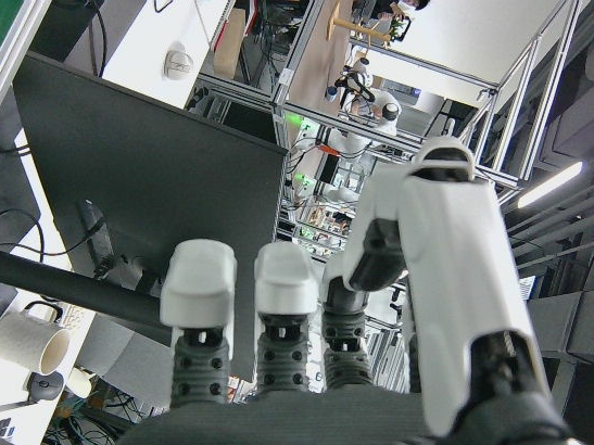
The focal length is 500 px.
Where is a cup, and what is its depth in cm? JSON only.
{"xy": [26, 341], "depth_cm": 81.4}
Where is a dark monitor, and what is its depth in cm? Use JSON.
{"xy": [168, 176], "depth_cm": 54.7}
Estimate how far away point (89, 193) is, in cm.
62.2
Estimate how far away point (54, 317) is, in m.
0.902
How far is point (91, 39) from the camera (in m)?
0.696
